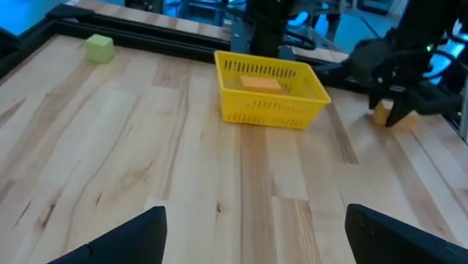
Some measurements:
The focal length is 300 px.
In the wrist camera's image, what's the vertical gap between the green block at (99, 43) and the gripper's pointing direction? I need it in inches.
up by 3.1
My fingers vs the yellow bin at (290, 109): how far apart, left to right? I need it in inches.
right by 2.9
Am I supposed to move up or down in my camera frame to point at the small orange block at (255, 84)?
up
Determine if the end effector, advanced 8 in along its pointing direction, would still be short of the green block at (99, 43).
yes
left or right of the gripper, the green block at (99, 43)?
left
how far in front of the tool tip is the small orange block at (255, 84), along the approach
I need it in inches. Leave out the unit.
14.4
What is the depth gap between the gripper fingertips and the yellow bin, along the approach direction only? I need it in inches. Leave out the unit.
12.3
